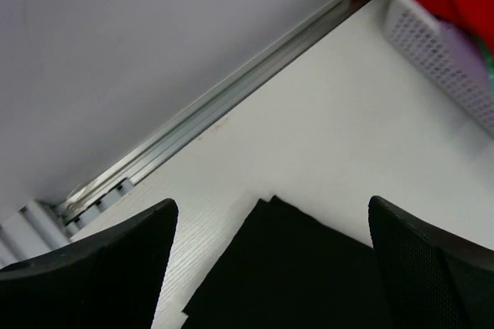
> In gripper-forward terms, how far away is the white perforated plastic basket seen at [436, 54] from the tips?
0.321 m.
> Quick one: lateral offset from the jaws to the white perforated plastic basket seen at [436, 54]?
Right 0.227 m.
